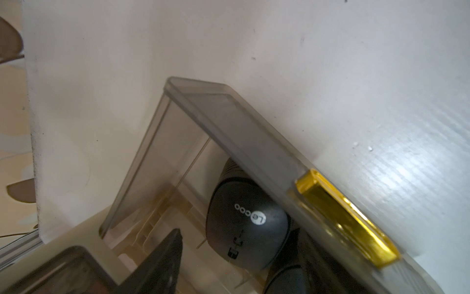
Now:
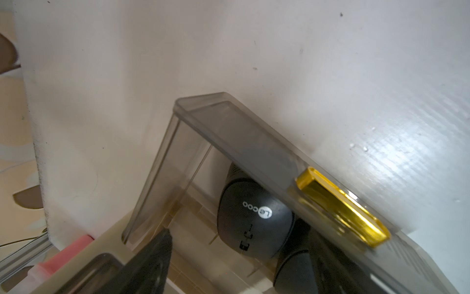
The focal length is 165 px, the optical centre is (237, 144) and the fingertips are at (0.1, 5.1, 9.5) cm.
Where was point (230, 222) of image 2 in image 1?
[219, 226]
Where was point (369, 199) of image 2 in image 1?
[372, 214]
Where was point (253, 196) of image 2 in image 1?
[246, 199]
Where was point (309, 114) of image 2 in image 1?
[310, 109]
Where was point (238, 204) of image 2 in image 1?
[229, 206]
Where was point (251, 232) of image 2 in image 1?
[241, 239]
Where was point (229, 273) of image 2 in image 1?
[216, 283]
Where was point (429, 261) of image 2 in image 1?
[437, 290]
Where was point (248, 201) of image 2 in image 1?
[240, 204]
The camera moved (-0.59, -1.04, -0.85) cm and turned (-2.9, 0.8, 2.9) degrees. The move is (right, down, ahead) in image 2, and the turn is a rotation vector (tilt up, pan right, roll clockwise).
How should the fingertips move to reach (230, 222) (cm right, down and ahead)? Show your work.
Match in image 1: (219, 226)
Lens distortion: small
Corrected for the turn = (219, 226) rotated by (2.9, -0.8, -2.9) degrees = (221, 217)
Disparity in x = 221 - 230 = -9 px, too small to triangulate
Depth ~ 13.0 cm
Right of the camera ~ -0.6 cm
Down from the camera ~ 5.7 cm
From the fingertips = (right, down, depth) - fingertips = (-0.6, 5.7, 13.0) - (0.1, 5.1, 9.5) = (-0.7, 0.6, 3.5) cm
Would the fingertips close on that exact spot? no
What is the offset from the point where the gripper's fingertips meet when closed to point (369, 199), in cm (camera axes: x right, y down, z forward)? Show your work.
Match in image 1: (372, 214)
Lens distortion: small
Corrected for the turn = (372, 214) rotated by (2.9, -0.8, -2.9) degrees = (369, 197)
Disparity in y = 197 - 199 = -2 px, too small to triangulate
Depth ~ 12.9 cm
Right of the camera ~ 10.3 cm
Down from the camera ~ 4.0 cm
From the fingertips = (right, down, depth) - fingertips = (10.3, 4.0, 12.9) - (0.1, 5.1, 9.5) = (10.2, -1.1, 3.4) cm
Would the fingertips close on that exact spot? no
